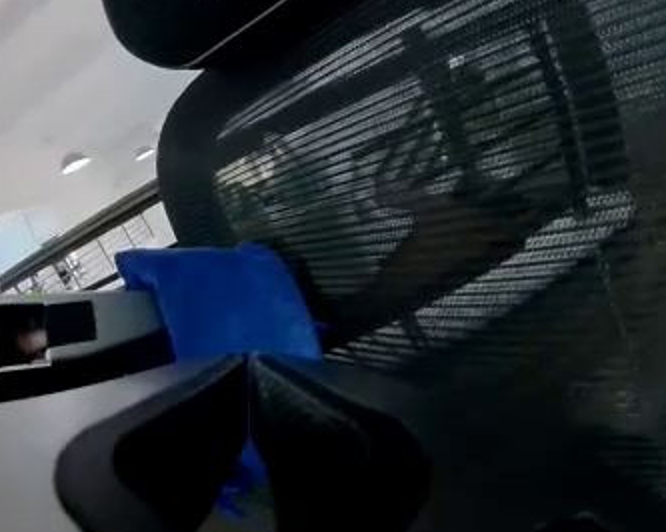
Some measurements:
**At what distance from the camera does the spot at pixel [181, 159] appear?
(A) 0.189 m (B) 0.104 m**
(A) 0.189 m

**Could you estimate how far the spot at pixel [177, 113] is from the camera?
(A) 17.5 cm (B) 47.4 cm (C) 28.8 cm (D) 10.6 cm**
(A) 17.5 cm

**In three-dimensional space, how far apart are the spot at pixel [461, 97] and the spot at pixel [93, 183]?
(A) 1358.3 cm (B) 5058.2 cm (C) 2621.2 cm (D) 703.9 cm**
(D) 703.9 cm

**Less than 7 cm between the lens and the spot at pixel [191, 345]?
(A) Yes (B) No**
(B) No

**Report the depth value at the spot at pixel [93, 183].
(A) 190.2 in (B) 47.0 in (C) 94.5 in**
(A) 190.2 in

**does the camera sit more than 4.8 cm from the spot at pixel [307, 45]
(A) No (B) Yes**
(B) Yes

